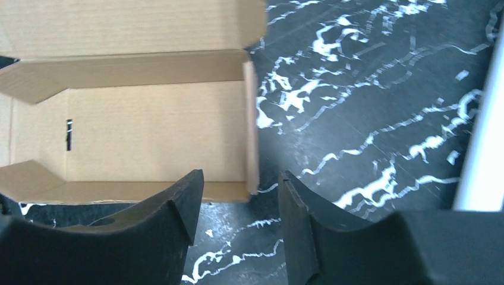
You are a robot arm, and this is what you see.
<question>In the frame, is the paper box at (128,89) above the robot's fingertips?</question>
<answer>Yes</answer>
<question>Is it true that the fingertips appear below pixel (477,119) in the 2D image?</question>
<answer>Yes</answer>
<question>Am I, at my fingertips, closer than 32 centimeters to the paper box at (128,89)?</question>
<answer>Yes</answer>
